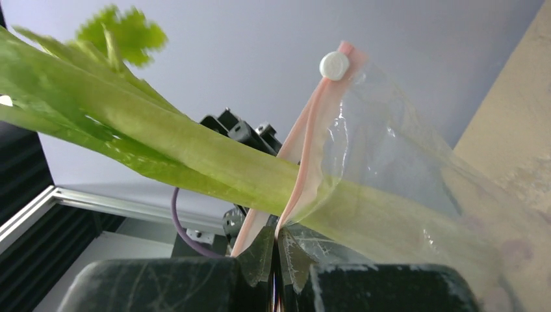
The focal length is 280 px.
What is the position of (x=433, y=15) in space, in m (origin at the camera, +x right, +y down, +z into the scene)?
(0.254, -0.239, 0.464)

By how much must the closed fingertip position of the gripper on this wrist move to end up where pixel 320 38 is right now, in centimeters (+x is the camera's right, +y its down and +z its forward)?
(7.5, -25.3, 36.0)

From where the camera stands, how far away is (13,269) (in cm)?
166.4

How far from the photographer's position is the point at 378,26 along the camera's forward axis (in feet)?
1.585

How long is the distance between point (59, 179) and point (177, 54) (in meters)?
0.564

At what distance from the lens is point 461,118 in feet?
1.816

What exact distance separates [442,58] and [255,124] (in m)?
0.379

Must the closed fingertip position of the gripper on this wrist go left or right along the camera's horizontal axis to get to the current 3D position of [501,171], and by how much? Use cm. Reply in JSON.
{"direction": "right", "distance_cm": 34.8}

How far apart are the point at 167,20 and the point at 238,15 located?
0.135m

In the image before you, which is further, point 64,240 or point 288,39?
point 64,240

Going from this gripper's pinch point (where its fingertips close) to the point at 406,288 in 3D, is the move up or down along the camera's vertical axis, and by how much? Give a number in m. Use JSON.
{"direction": "up", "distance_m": 0.021}

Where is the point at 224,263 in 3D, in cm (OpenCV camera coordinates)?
(-0.7, 1.2, 3.3)

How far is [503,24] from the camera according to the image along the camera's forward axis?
0.456 metres

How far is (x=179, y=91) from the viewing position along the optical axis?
1.964 feet

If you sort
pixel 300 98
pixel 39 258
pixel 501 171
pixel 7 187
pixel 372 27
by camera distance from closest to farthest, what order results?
pixel 501 171, pixel 372 27, pixel 300 98, pixel 7 187, pixel 39 258

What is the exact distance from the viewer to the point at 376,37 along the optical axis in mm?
493

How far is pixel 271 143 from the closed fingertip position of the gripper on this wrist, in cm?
14.8

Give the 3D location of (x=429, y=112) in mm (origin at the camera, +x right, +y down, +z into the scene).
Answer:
(296, -93, 558)

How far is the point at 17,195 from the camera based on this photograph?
63.57 inches

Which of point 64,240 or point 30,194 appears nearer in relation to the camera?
point 30,194

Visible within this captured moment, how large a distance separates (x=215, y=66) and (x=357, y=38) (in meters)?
0.274

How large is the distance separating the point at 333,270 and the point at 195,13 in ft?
1.870

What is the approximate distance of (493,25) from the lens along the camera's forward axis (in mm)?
460

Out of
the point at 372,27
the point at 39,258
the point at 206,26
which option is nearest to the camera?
the point at 372,27

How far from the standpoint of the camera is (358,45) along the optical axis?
506 millimetres

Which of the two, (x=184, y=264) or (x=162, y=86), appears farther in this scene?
(x=162, y=86)

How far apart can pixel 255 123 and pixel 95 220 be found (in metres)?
2.221
